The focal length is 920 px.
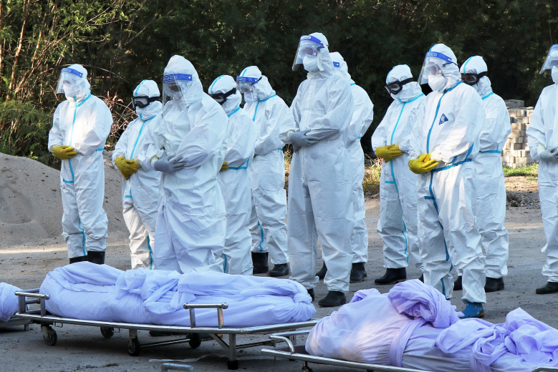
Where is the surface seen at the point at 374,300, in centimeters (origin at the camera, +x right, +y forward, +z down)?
(57, 559, 69)

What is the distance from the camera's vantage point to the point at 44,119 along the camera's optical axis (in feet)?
60.7

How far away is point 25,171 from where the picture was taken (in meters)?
15.1

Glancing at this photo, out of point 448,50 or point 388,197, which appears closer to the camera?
point 448,50

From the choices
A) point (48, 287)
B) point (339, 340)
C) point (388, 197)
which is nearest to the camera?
point (339, 340)

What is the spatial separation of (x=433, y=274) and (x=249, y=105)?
428cm

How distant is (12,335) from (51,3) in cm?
1348

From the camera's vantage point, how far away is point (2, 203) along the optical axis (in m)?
14.4

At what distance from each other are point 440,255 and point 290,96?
16.7 m

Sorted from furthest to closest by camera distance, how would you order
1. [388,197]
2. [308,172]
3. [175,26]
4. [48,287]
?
[175,26] > [388,197] > [308,172] > [48,287]

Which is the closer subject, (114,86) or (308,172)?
(308,172)

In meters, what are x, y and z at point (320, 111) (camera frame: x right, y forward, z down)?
(0.37, 8.21, -0.67)

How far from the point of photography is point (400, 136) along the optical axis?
33.1ft

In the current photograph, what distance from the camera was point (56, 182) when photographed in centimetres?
1529

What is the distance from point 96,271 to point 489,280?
4.08 meters

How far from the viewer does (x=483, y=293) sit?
23.6 feet

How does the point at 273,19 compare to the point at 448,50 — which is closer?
the point at 448,50

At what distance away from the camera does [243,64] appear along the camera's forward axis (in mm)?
22339

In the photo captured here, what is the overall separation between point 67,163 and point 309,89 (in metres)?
3.15

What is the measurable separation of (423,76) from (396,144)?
2029 millimetres

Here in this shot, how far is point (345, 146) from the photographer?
8456mm

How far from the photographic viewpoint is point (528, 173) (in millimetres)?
20572

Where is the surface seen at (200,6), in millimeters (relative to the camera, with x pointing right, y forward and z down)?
(-1917, 22509, -4404)
